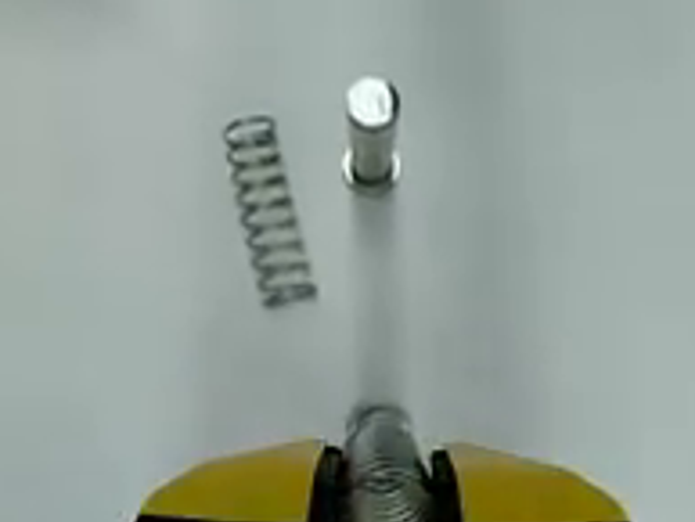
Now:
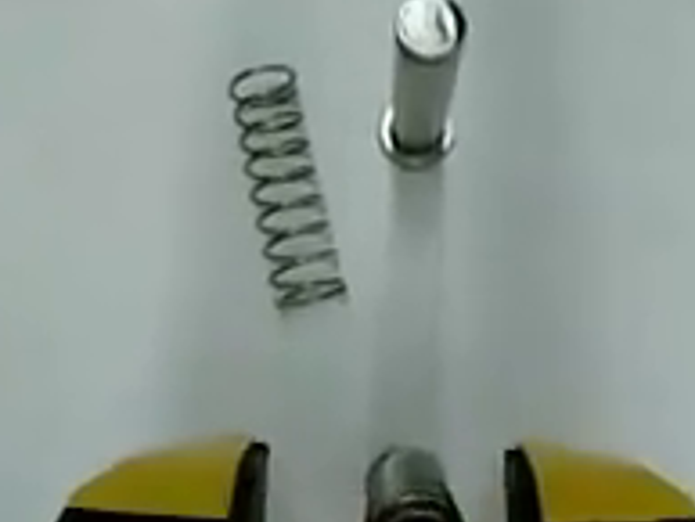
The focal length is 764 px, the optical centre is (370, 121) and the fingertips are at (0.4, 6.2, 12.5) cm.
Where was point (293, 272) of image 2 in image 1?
[276, 279]
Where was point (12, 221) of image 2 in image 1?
[46, 244]
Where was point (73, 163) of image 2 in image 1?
[96, 194]
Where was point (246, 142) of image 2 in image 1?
[237, 177]
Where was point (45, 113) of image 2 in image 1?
[71, 152]
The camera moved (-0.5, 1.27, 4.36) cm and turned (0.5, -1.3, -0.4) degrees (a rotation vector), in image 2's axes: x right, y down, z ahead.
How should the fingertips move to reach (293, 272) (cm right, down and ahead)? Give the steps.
In image 1: (276, 279)
Lens distortion: too large to triangulate
Estimated depth: about 16.7 cm
Right of the camera = (x - centre x) * depth / focal length = (293 - 370) * 16.7 / 764 = -1.7 cm
Down from the camera = (y - centre y) * depth / focal length = (272 - 121) * 16.7 / 764 = 3.3 cm
From the fingertips = (right, down, depth) - fingertips = (-1.7, 3.3, 16.7) - (0.4, 6.2, 12.5) = (-2.1, -2.9, 4.2) cm
Between the fingers? no
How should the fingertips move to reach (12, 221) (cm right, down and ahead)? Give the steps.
In image 1: (46, 244)
Lens distortion: large, but it has little effect on this depth
With the camera's turn undone = (46, 244) rotated by (-0.5, 1.3, 0.4) degrees = (65, 247)
Parallax in x = 65 - 12 = 53 px
Pixels from centre = 65 - 370 = -305 px
Depth = (focal length * move right - pixels from centre * move ahead) / parallax = (764 * (-0.5) - (-305) * 4.36) / 53 = (-382 - (-1329.8)) / 53 = 947.8 / 53 = 17.9 cm
Right of the camera: about -9.2 cm
Down from the camera: about 2.6 cm
From the fingertips = (right, down, depth) - fingertips = (-9.2, 2.6, 17.9) - (0.4, 6.2, 12.5) = (-9.6, -3.6, 5.4) cm
Between the fingers? no
